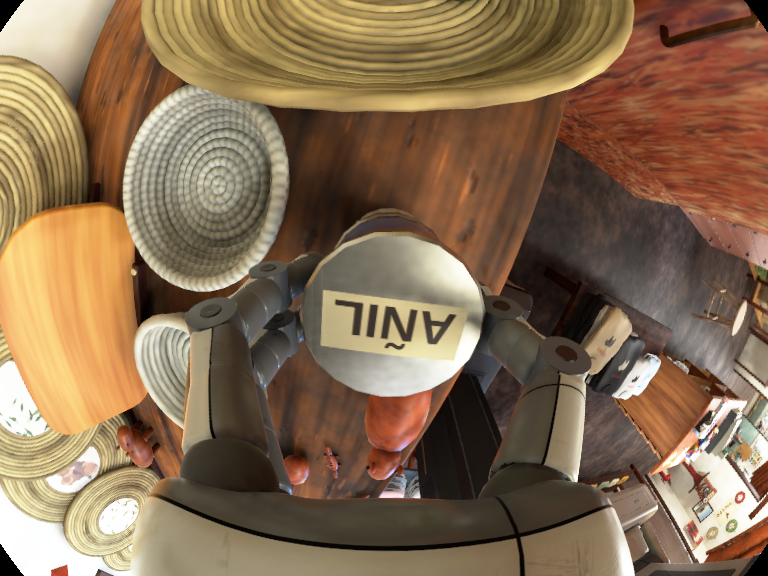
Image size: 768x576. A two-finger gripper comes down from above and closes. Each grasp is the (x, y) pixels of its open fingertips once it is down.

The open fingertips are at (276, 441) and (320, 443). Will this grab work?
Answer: No

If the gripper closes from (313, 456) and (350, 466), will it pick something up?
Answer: Yes

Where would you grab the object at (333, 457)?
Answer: [[320, 460], [348, 459]]

